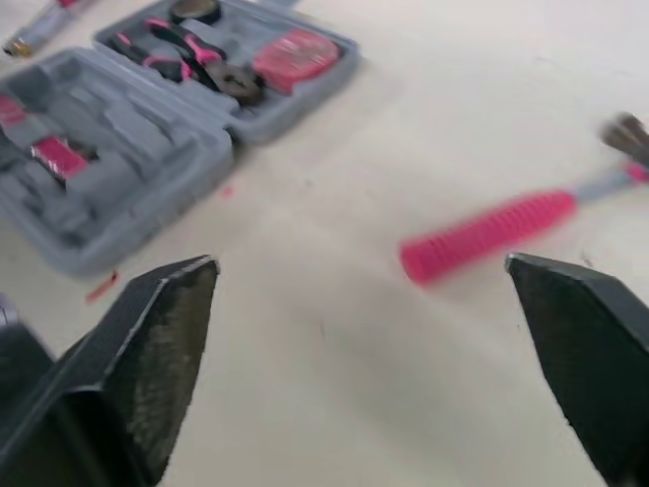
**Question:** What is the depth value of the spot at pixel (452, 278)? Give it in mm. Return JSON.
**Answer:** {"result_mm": 190}

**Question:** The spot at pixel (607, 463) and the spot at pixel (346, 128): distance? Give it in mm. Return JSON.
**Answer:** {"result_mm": 240}

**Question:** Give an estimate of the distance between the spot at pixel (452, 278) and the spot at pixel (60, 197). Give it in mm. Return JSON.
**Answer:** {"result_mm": 220}

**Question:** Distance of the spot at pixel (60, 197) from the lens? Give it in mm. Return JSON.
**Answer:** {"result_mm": 227}

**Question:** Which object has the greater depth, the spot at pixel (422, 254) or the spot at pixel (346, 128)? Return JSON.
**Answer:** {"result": "spot at pixel (346, 128)"}

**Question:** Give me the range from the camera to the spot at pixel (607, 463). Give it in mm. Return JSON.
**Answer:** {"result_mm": 65}

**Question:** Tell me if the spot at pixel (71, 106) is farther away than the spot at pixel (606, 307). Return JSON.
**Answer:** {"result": true}

